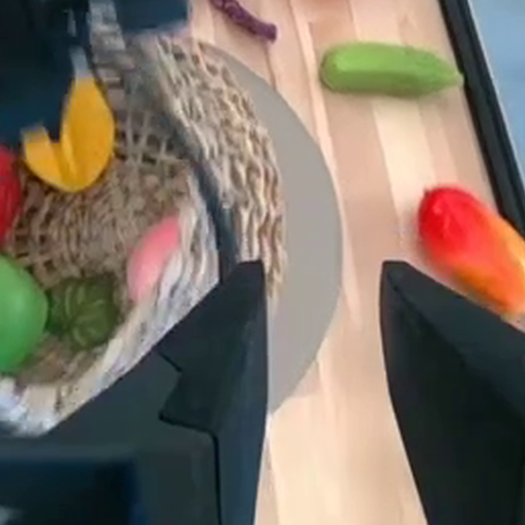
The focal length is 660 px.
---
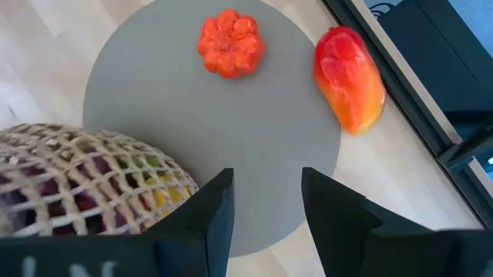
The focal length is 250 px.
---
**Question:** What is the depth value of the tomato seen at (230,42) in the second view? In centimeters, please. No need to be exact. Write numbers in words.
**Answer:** Twenty-eight centimetres.

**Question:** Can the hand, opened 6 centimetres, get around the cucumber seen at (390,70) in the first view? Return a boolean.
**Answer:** True

